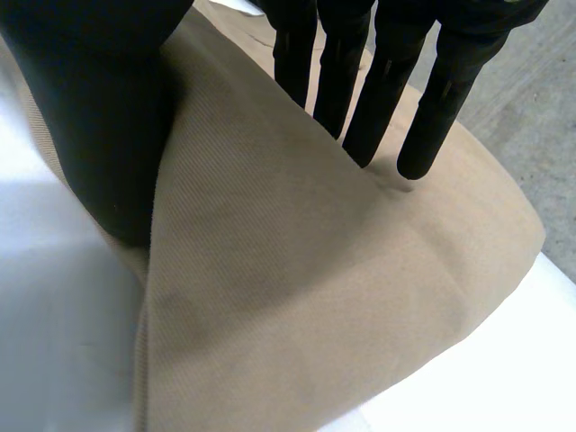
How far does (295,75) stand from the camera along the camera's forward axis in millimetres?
138

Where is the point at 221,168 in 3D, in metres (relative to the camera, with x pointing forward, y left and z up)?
(0.085, 0.015, 0.011)

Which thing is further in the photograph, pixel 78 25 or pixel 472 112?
pixel 472 112

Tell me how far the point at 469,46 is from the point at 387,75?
31 millimetres

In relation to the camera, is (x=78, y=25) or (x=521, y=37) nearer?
(x=78, y=25)

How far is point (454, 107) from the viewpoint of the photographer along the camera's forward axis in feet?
0.401

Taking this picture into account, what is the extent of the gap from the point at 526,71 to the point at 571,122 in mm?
100

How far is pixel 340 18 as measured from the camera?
4.59 inches

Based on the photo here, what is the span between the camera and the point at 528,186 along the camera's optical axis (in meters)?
0.530

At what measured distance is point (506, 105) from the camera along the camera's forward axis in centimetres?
54.4

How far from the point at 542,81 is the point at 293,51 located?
55.3 cm

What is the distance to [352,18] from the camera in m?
0.116

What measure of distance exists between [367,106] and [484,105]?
1.746 feet

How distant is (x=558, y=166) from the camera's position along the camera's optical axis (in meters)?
0.507

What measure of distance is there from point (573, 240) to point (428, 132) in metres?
0.519

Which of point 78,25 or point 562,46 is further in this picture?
point 562,46

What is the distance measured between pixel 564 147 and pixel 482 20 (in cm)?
54.1

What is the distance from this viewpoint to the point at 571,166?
19.56 inches

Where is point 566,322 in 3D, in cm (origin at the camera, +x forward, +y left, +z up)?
(32.2, -25.9, -10.1)

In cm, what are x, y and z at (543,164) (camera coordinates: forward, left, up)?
(51.8, -38.1, 7.2)

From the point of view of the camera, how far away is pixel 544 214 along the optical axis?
1.701 feet
